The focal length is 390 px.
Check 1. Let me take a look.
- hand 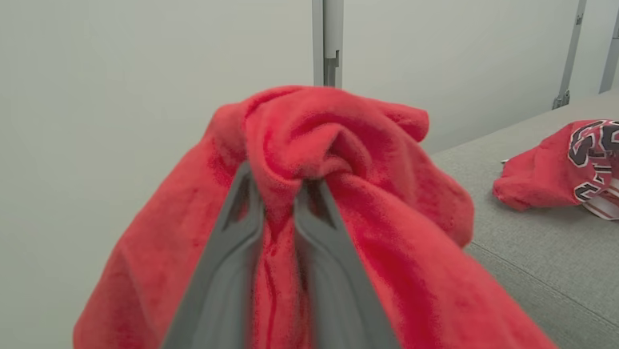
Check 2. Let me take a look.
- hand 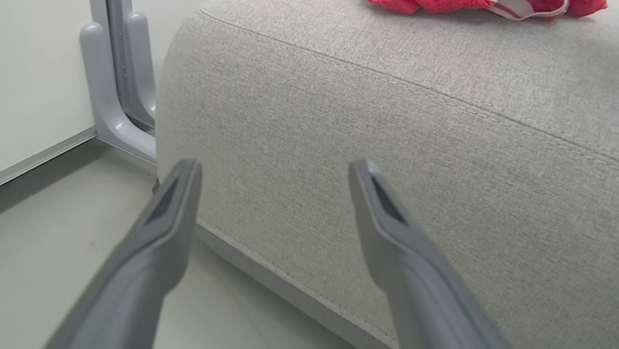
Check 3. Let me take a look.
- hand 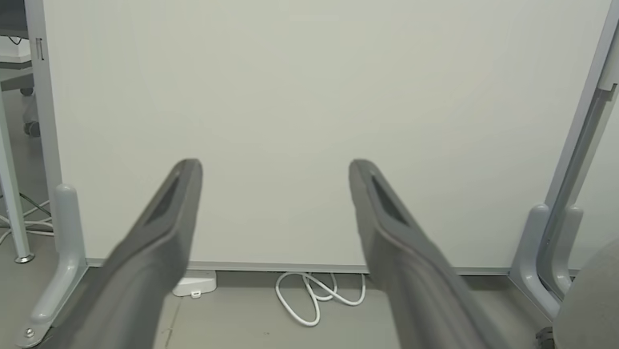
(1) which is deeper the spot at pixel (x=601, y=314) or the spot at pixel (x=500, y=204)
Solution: The spot at pixel (x=500, y=204) is further.
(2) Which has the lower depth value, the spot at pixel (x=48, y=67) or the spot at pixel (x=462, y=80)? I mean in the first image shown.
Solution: The closer one is the spot at pixel (x=48, y=67).
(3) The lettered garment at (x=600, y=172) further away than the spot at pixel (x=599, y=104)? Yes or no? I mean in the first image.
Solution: no
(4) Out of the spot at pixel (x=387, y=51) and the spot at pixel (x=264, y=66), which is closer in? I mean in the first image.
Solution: Looks like the spot at pixel (x=264, y=66).
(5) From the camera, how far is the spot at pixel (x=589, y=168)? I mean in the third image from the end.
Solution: It's about 0.437 metres away.
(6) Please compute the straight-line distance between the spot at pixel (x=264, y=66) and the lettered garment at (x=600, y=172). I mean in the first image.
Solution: Somewhere around 0.513 metres.
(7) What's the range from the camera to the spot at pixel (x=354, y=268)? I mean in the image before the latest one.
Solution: Close to 0.329 metres.
